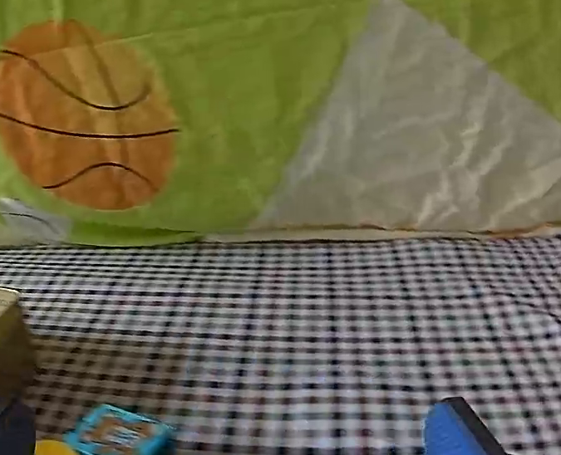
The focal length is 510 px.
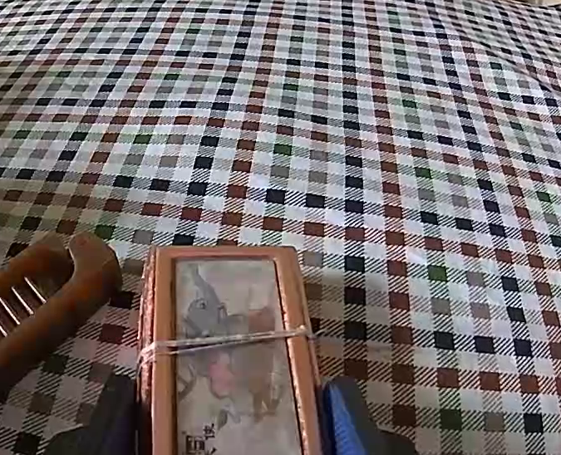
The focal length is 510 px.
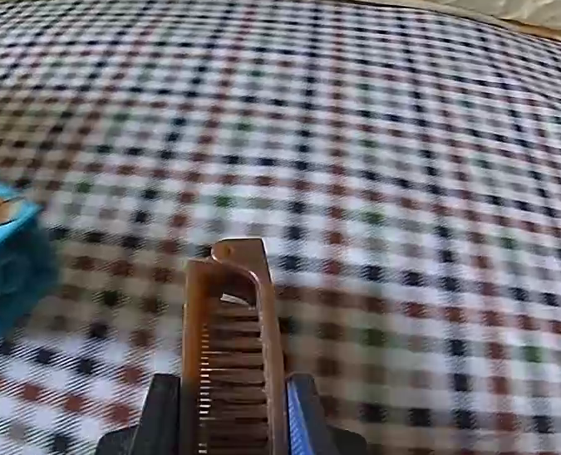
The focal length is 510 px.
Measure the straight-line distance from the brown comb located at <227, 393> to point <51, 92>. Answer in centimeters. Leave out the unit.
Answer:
18.9
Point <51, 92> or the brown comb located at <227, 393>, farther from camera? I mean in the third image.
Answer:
point <51, 92>
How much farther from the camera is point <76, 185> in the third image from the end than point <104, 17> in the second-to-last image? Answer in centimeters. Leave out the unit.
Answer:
12.0
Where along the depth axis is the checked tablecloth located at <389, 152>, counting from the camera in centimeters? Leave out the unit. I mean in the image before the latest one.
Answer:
19.6
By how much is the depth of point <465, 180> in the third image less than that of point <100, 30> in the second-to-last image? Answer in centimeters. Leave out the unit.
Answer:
5.2
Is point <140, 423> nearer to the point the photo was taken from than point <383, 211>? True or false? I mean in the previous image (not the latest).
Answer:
True.
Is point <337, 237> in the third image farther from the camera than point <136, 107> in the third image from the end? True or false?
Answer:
False.
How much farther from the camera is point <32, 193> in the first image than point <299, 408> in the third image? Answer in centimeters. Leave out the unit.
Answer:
28.8
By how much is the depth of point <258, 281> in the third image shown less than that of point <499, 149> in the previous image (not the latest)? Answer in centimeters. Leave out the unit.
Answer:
7.5
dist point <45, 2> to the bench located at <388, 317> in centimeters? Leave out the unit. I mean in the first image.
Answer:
34.0
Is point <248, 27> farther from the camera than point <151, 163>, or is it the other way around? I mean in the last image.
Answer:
point <248, 27>
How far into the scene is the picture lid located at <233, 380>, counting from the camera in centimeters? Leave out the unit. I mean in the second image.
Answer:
11.0
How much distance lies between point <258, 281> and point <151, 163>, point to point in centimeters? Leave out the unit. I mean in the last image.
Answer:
8.7
